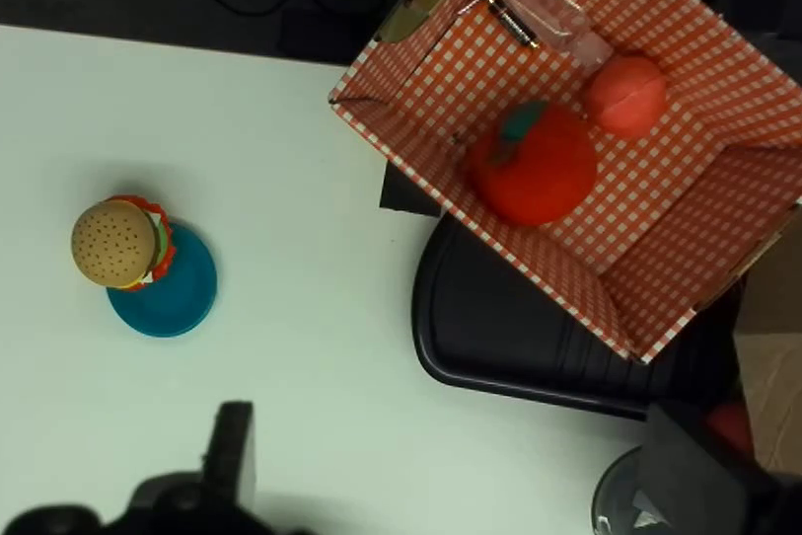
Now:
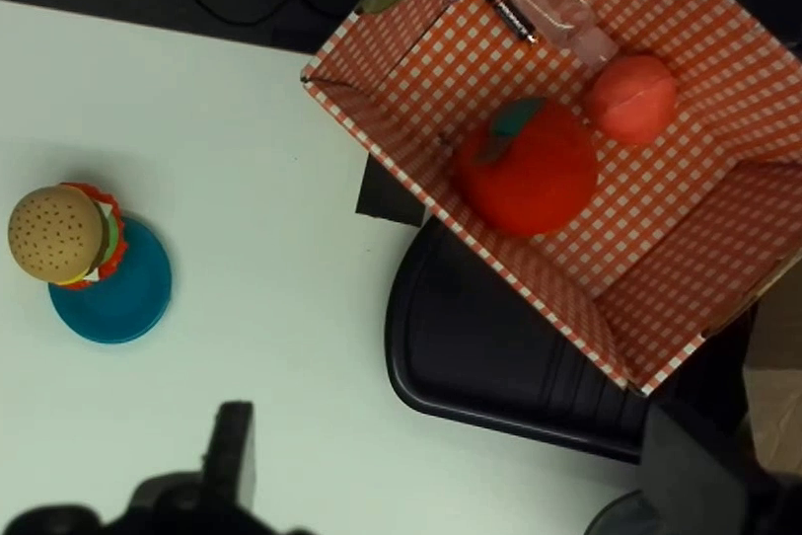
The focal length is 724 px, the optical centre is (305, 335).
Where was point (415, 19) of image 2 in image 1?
[427, 35]
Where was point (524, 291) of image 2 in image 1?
[534, 278]
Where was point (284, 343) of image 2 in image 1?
[321, 328]
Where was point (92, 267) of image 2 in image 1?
[147, 271]
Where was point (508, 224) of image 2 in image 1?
[518, 216]
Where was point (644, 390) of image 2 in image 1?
[644, 359]
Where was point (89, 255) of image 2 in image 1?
[144, 261]
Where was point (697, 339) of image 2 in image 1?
[689, 312]
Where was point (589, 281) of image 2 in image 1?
[594, 260]
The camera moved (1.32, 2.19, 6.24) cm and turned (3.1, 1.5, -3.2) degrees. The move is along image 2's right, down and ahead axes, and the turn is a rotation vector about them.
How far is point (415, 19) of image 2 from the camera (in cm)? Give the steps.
Match in image 1: (427, 35)
Lens distortion: small
Corrected for the turn = (427, 35) rotated by (-3.1, -1.5, 3.2) degrees = (420, 88)
Shift in y = 88 - 19 = 69 px
Pixels from centre = 88 - 335 = -247 px
Depth = (focal length · move down - pixels from centre · move ahead) / shift = (724 · 2.19 - (-247) · 6.24) / 69 = (1585.56 - (-1541.28)) / 69 = 3126.84 / 69 = 45.3 cm
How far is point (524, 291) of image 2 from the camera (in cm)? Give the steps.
Match in image 1: (534, 278)
Lens distortion: small
Corrected for the turn = (534, 278) rotated by (-3.1, -1.5, 3.2) degrees = (515, 330)
Shift in y = 330 - 291 = 39 px
Pixels from centre = 330 - 335 = -5 px
Depth = (focal length · move down - pixels from centre · move ahead) / shift = (724 · 2.19 - (-5) · 6.24) / 39 = (1585.56 - (-31.2)) / 39 = 1616.76 / 39 = 41.5 cm
